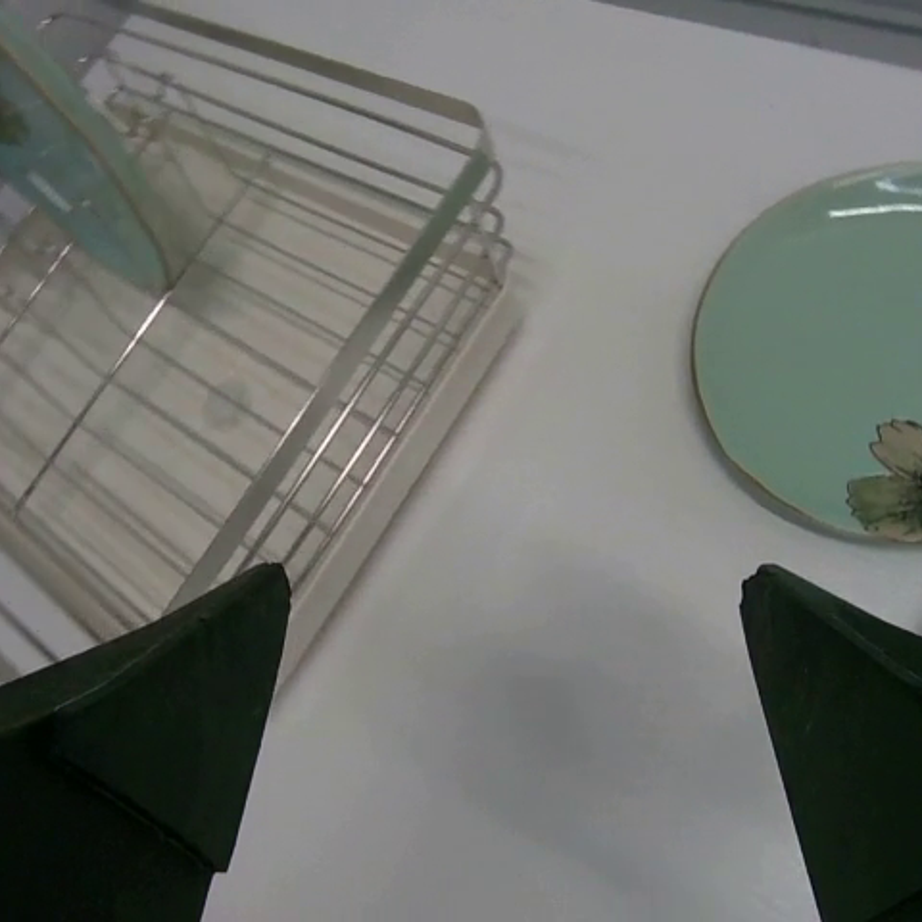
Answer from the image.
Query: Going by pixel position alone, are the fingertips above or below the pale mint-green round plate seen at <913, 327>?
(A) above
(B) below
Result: (B) below
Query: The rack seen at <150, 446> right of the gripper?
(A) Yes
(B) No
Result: (B) No
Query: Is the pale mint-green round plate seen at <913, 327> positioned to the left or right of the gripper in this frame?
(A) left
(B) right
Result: (B) right
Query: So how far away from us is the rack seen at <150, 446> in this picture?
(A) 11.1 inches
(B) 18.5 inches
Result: (B) 18.5 inches
